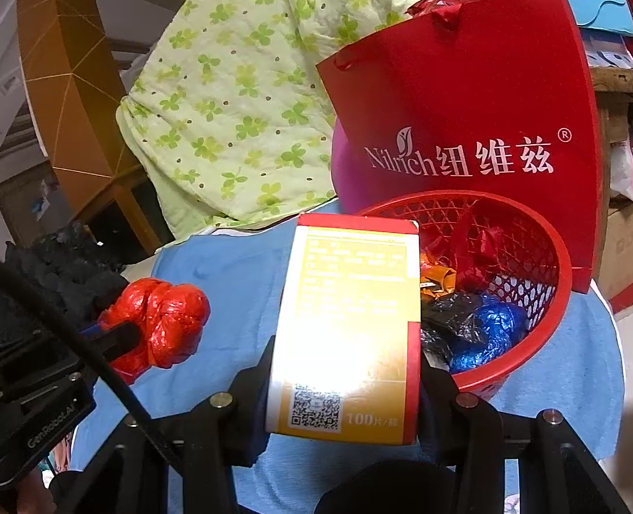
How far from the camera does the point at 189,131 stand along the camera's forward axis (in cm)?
109.1

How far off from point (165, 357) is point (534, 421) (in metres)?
0.194

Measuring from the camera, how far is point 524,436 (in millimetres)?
56

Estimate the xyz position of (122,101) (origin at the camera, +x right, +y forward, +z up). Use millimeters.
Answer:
(-964, 1078, 753)

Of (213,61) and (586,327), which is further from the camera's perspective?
(213,61)

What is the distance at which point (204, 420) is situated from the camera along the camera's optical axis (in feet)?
0.219

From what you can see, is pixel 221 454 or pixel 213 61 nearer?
pixel 221 454

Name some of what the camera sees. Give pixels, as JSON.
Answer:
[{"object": "basket", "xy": [545, 310]}]

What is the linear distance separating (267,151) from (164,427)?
1.129 metres

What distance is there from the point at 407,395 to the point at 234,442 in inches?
2.04

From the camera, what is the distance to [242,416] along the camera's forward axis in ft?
0.237

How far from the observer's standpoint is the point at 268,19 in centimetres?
88.5

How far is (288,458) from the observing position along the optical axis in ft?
0.868

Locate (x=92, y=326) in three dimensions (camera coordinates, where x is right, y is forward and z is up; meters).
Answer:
(-0.153, 0.156, -0.046)

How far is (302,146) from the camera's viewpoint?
1049mm

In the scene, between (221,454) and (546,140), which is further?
(546,140)

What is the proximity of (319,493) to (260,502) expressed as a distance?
66mm

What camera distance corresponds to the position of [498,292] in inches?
9.66
